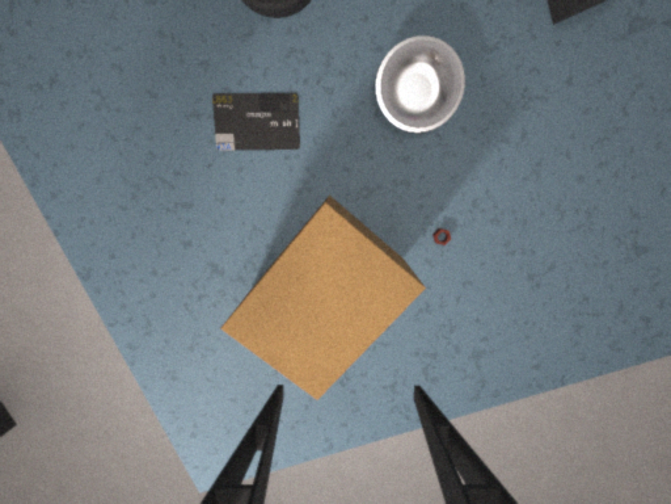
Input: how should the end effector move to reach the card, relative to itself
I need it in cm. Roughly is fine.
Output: left 8 centimetres; up 16 centimetres; forward 21 centimetres
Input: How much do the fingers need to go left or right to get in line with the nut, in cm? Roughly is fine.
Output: right 11 centimetres
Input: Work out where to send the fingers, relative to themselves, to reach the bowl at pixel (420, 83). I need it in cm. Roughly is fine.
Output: right 8 centimetres; up 19 centimetres; forward 20 centimetres
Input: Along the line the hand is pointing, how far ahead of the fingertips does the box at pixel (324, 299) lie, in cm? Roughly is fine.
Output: 10 centimetres
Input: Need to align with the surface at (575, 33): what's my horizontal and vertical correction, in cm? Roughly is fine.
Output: right 22 centimetres; up 23 centimetres
